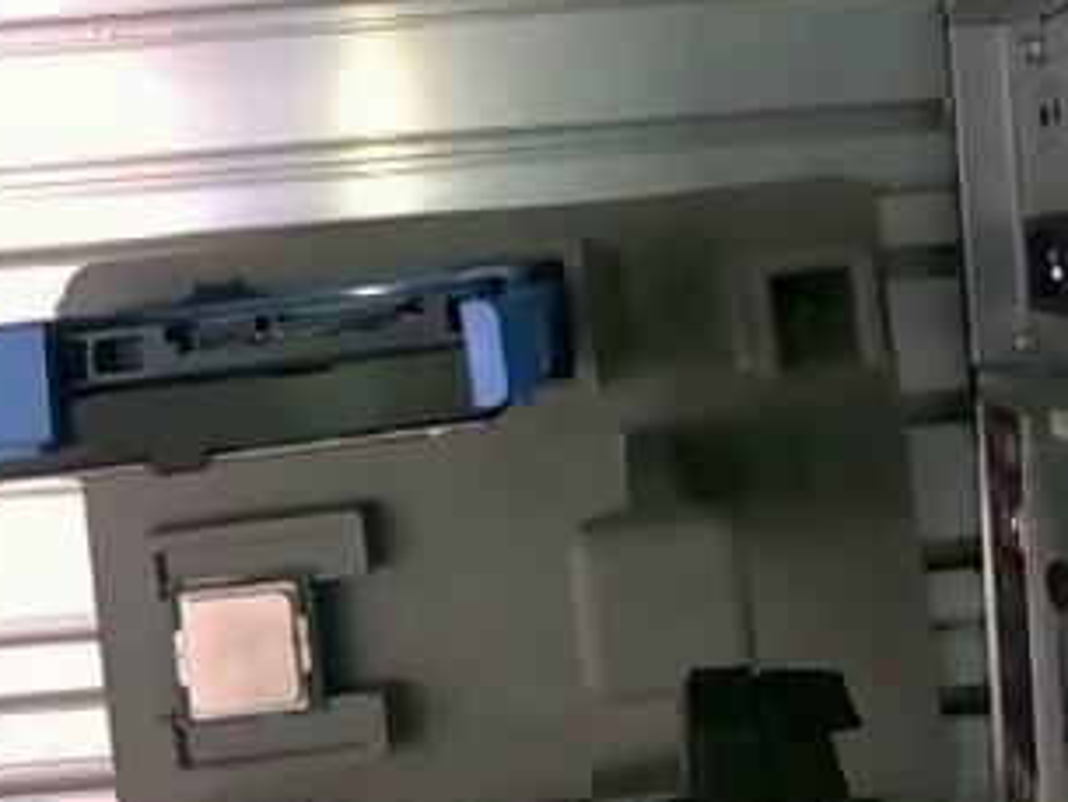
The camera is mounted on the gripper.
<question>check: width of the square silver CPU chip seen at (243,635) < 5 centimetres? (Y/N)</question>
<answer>Y</answer>
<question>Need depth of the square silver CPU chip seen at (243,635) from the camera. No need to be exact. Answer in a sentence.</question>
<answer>From the viewpoint of this photo, the square silver CPU chip seen at (243,635) is 0.35 metres away.</answer>
